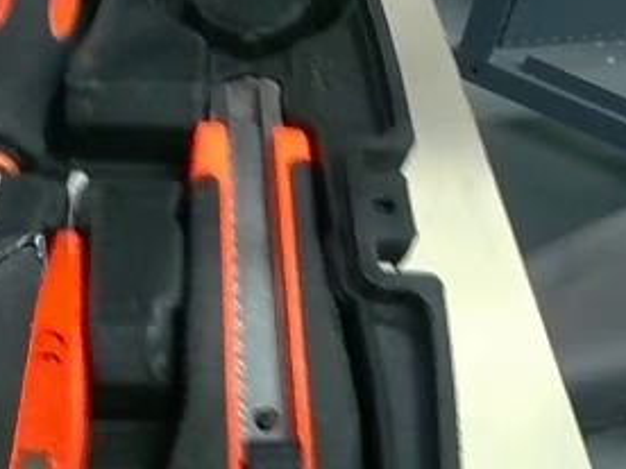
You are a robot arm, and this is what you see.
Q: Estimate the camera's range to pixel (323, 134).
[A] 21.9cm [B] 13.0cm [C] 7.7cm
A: A
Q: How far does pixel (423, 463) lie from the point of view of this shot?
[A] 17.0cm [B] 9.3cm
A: A
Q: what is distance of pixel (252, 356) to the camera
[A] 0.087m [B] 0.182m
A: B
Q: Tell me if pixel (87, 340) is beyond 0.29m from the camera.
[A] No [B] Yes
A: A
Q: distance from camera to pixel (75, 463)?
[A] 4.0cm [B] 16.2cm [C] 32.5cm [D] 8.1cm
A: B
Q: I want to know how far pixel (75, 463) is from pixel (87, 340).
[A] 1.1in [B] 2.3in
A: A
